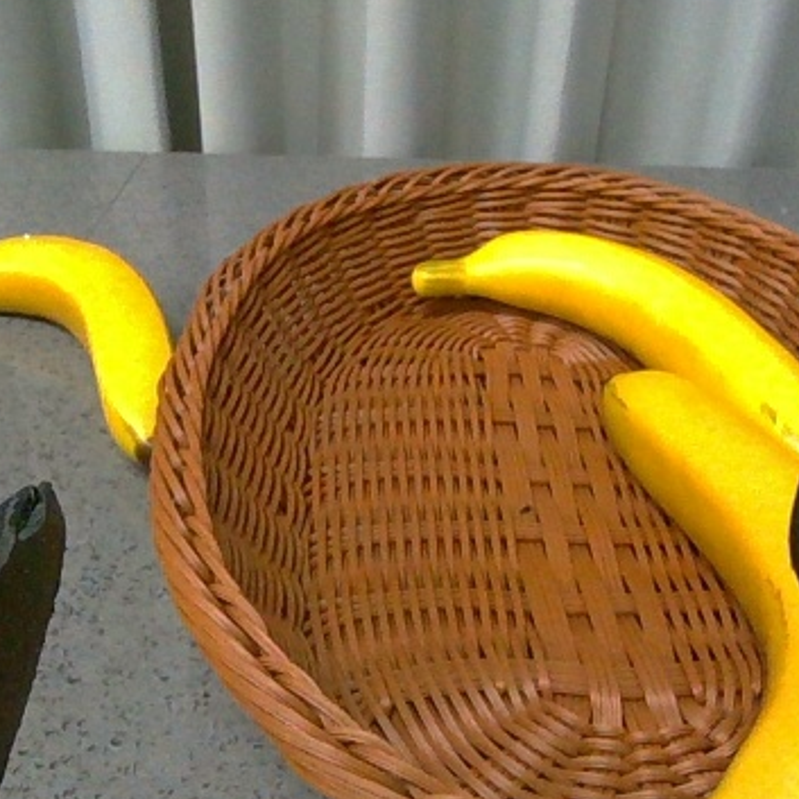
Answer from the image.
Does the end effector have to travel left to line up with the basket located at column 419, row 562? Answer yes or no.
No.
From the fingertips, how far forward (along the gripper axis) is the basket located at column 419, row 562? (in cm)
About 13.0 cm.
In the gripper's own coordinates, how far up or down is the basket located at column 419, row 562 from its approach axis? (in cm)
14.5 cm down.
